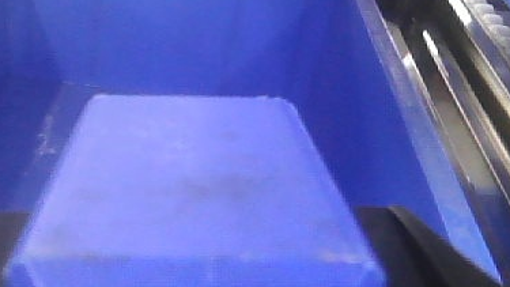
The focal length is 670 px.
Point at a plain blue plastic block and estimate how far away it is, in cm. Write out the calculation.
Location: (195, 271)
Opposite edges: (14, 257), (373, 257)
Span in pixels = 373 - 14 = 359 px
Actual span ≈ 3.7 cm
Depth = focal length * actual span / span in pixels = 670 * 3.7 / 359 = 6.9 cm
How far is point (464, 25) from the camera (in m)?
0.909
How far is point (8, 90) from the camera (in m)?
0.678
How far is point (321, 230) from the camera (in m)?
0.075
